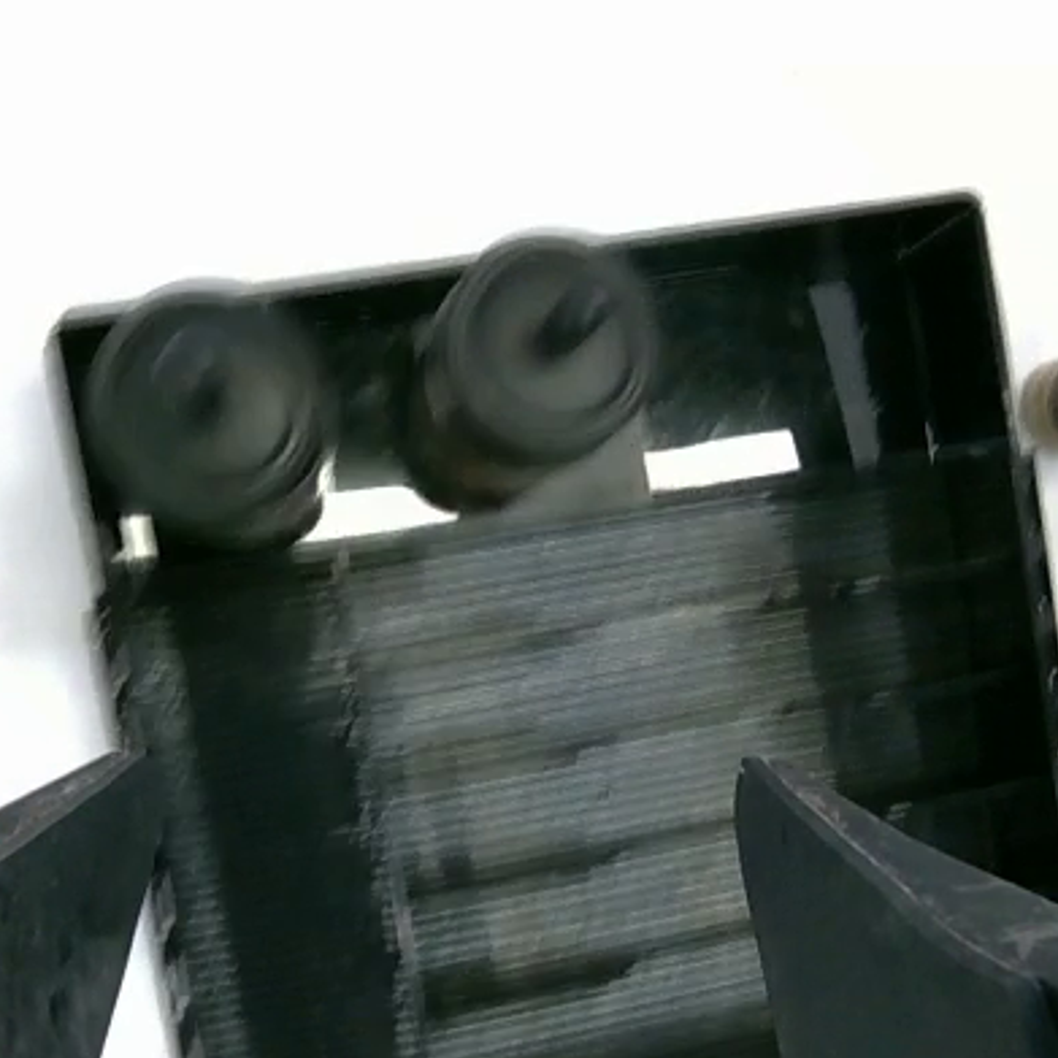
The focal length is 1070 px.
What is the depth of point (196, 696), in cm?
38.6
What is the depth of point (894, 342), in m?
0.418
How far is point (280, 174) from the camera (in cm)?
38.9
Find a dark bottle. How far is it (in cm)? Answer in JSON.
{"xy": [209, 412], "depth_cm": 27.9}
